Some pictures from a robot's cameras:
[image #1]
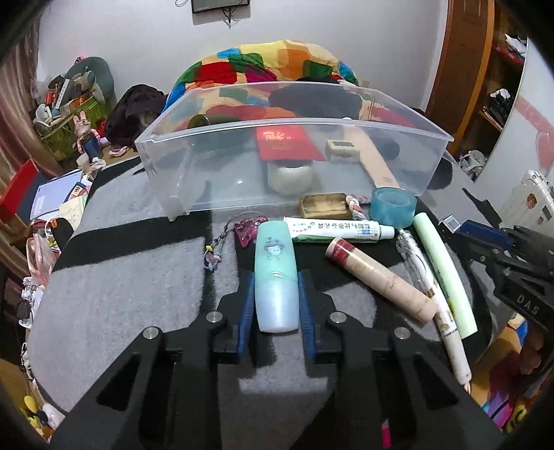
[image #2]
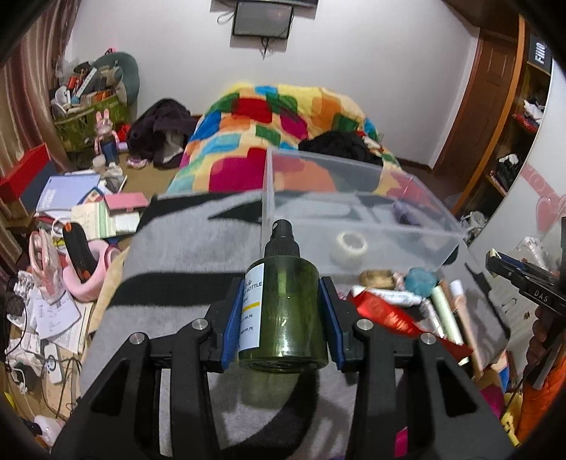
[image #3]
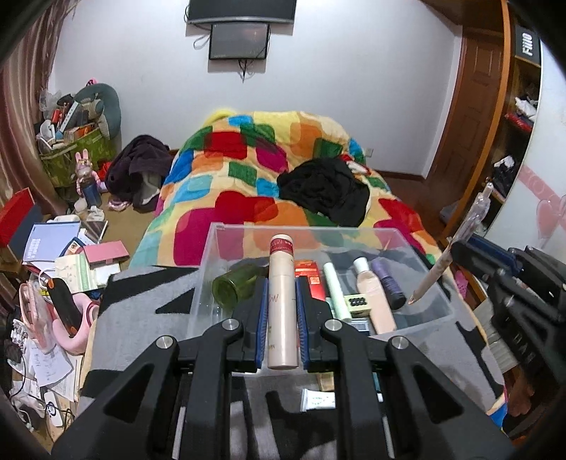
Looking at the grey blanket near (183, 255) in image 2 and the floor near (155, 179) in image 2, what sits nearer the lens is the grey blanket.
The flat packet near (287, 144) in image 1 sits 13.4cm from the camera.
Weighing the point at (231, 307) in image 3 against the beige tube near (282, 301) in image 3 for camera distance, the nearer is the beige tube near (282, 301) in image 3.
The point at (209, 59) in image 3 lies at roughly 113.1cm from the camera.
